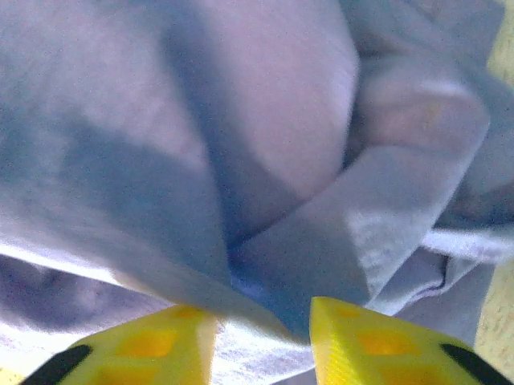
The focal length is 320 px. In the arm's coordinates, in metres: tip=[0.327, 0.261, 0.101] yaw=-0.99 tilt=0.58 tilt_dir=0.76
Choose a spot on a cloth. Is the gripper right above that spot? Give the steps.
Cloth: pixel (334, 139)
Going straight down, the gripper lands at: (262, 312)
Offset right in the image ≈ 0.025 m
Offset up in the image ≈ 0.059 m
Image right, in the arm's axes = (cos(yaw), sin(yaw)) = (cos(-0.99), sin(-0.99)) = (0.549, -0.836)
Image up, in the arm's axes = (-sin(yaw), cos(yaw)) = (0.836, 0.549)
Move = offset right × image right + offset up × image up = 0.025 × (0.549, -0.836) + 0.059 × (0.836, 0.549) = (0.063, 0.011) m
New position = tip + move = (0.327, 0.261) + (0.063, 0.011) = (0.390, 0.272) m
Length of the move = √(0.063² + 0.011²) = 0.064 m
Lined up (within 0.02 m)? 0.064 ≥ 0.02, so no
